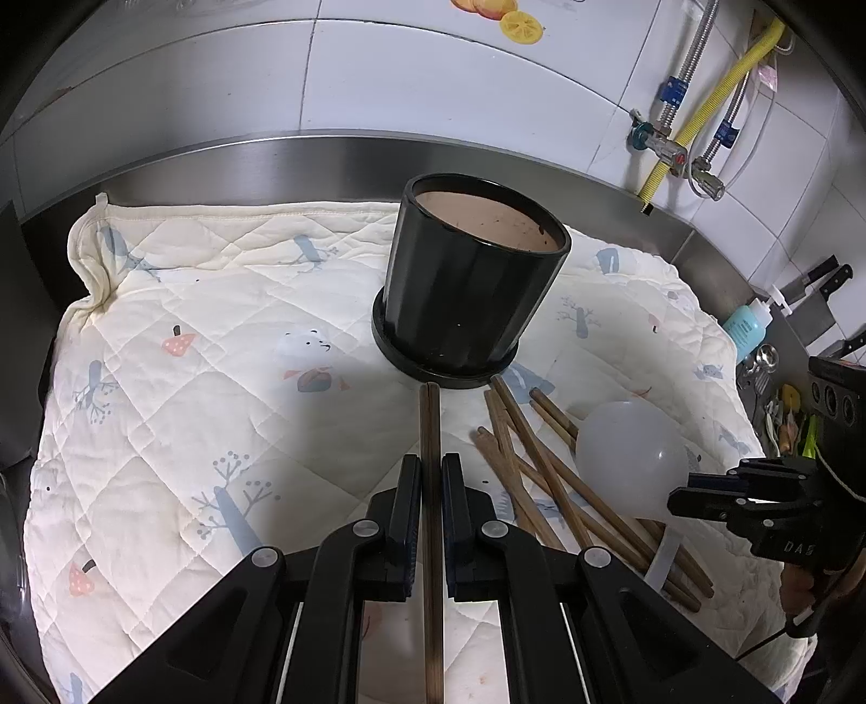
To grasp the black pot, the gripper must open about 9.3 cm.
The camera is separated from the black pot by 14.9 cm.
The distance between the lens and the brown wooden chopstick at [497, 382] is 23.0 cm.
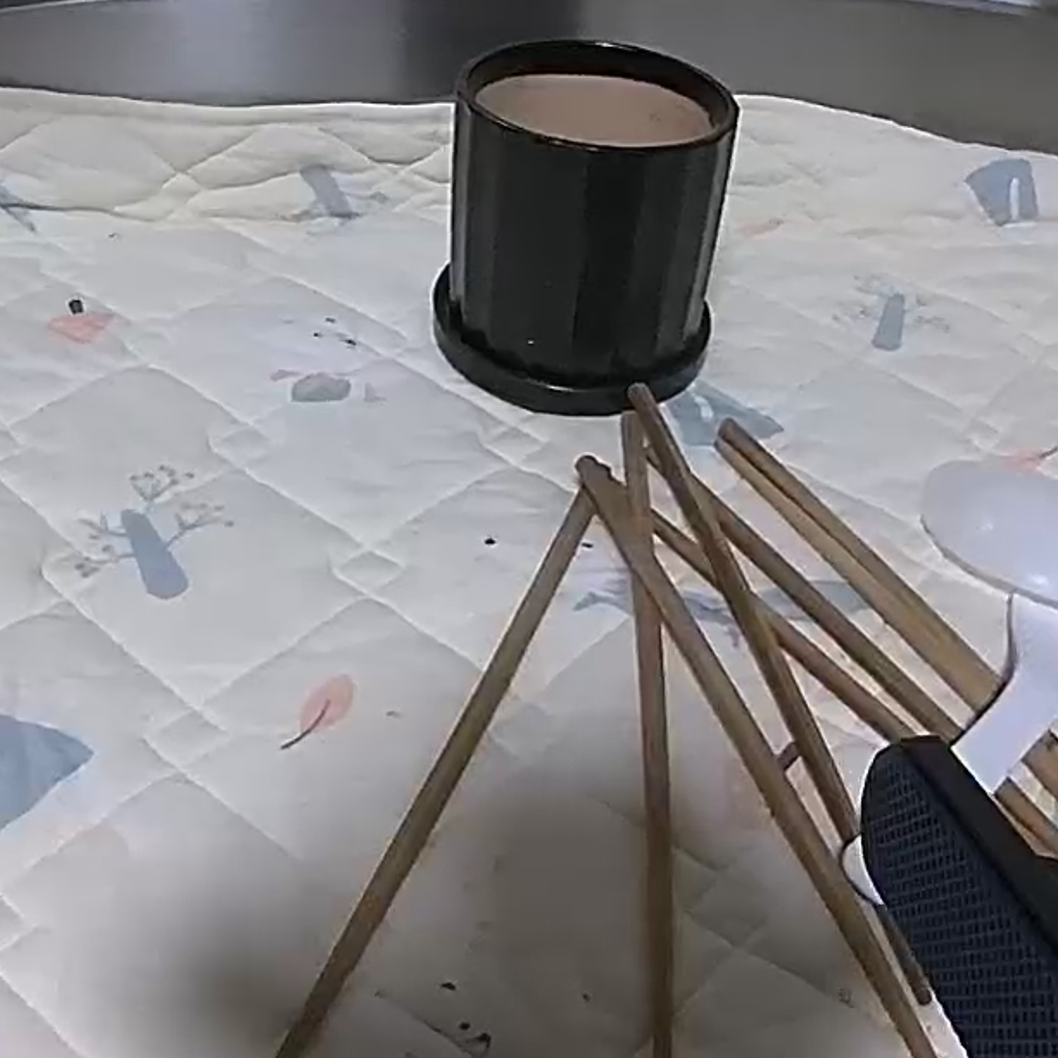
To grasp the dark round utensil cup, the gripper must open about 9.6 cm.
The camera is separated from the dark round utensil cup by 35.3 cm.
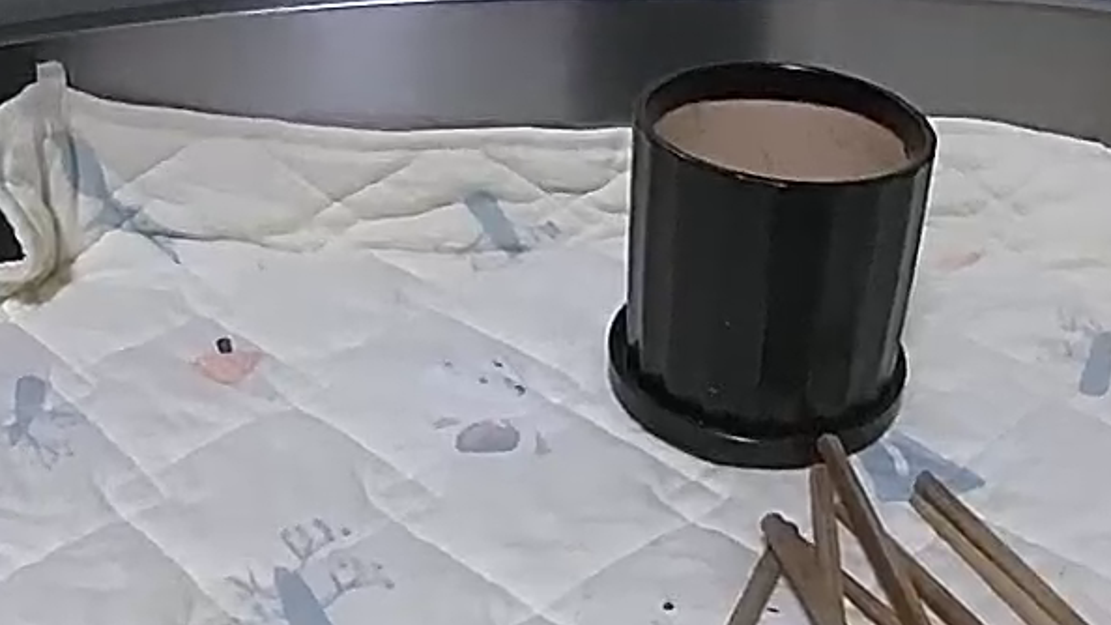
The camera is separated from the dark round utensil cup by 33.9 cm.
